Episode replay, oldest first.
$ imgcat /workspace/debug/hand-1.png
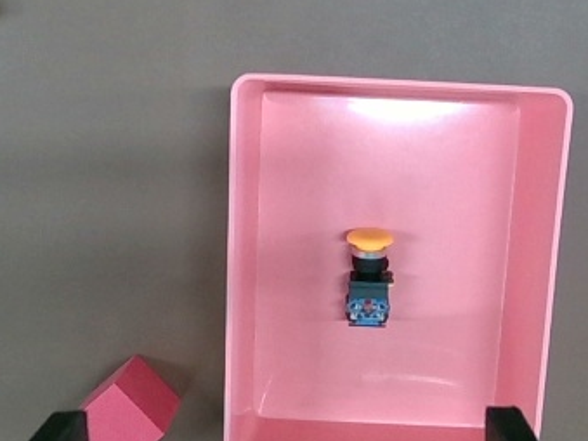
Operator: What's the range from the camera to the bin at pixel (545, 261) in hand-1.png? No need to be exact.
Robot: approximately 49 centimetres
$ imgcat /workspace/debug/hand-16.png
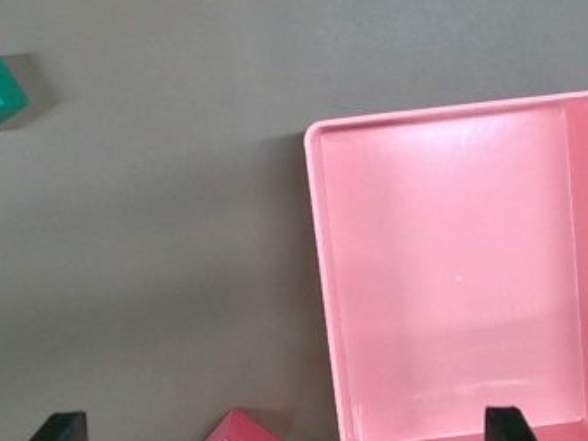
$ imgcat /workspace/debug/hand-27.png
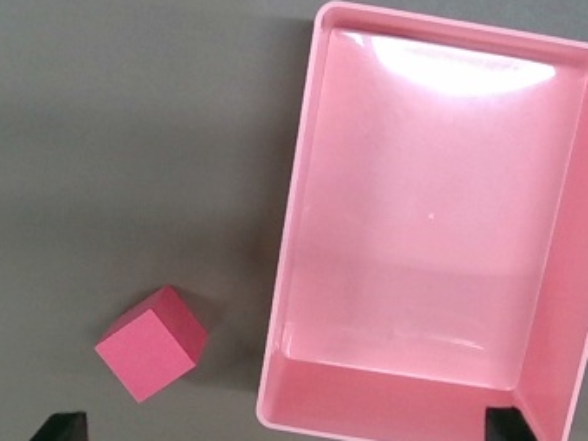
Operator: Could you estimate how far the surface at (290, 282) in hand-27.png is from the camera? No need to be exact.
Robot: approximately 59 centimetres
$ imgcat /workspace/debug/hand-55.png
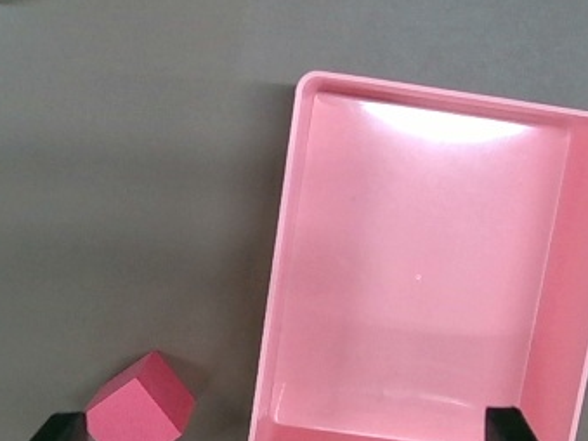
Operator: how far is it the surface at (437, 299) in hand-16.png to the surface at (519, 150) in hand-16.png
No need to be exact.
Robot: approximately 15 centimetres
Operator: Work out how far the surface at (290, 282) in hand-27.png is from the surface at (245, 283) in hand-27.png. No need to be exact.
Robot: approximately 4 centimetres
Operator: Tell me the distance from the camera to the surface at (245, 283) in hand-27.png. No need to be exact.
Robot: approximately 60 centimetres
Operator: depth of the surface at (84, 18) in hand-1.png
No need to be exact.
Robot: approximately 56 centimetres
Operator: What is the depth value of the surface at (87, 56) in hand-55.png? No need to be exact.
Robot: approximately 56 centimetres
